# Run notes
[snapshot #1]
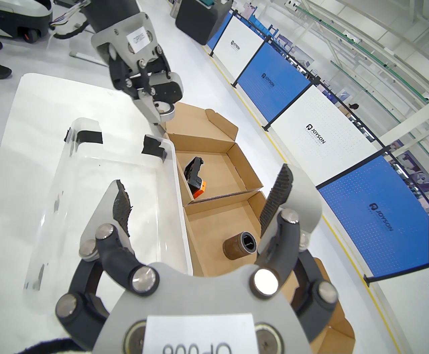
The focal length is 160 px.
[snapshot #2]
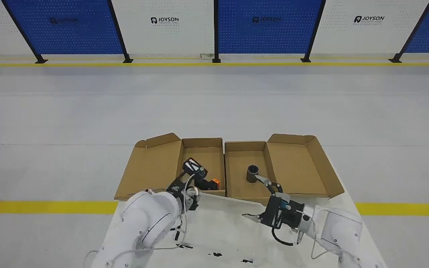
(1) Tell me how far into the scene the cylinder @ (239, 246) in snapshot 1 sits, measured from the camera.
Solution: 36.5 cm
